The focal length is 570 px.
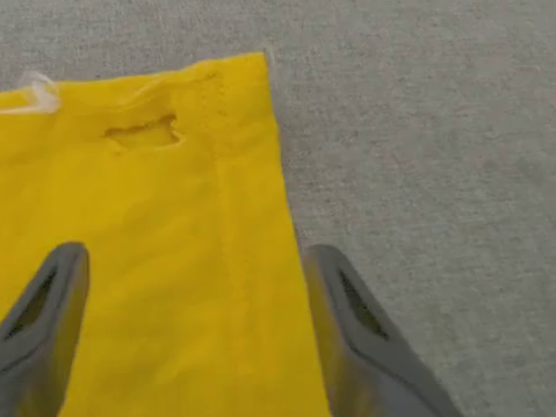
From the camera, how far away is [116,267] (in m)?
0.123

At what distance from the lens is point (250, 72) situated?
0.528 feet

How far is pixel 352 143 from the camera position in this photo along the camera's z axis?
16.2 cm

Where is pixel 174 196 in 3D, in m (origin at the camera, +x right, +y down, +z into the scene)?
(-0.025, -0.003, 0.135)

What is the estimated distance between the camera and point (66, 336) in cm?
8.3

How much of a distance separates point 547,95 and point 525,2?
0.056 metres

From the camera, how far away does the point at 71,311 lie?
0.282 feet

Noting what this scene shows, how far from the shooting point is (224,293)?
0.123 meters

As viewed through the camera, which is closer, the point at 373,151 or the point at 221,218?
the point at 221,218

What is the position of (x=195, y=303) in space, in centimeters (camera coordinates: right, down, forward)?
(-1.8, 2.0, 12.1)

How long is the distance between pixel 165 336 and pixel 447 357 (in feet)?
0.199

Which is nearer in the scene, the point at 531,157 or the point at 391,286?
the point at 391,286

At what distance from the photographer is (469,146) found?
16.9 cm

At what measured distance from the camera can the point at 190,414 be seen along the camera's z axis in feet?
0.353

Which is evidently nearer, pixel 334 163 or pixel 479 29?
pixel 334 163

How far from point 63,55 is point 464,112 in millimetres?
123

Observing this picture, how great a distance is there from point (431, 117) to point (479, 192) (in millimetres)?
28
